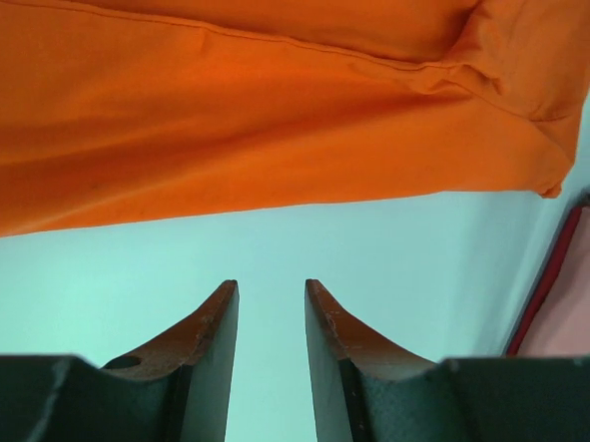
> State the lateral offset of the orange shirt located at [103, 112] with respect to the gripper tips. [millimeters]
left: 69 mm
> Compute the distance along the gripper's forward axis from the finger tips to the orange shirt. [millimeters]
around 62 mm
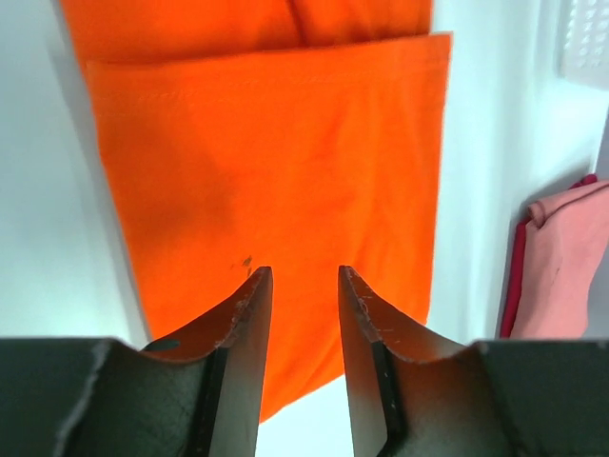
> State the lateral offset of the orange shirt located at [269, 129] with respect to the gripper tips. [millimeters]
left: 16 mm
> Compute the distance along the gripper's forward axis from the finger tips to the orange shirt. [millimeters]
around 67 mm
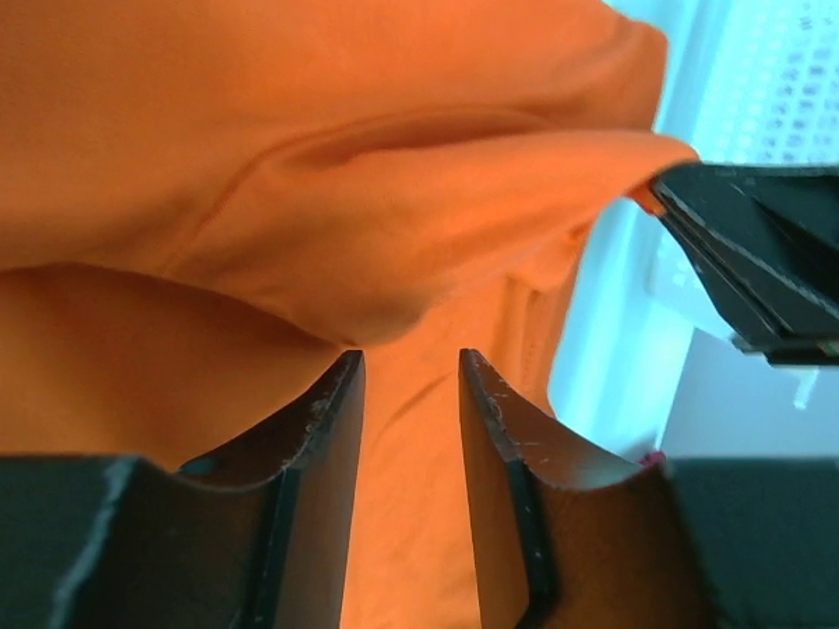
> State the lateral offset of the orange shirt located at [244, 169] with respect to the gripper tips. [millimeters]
left: 33 mm
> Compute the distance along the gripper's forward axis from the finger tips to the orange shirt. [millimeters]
around 13 mm
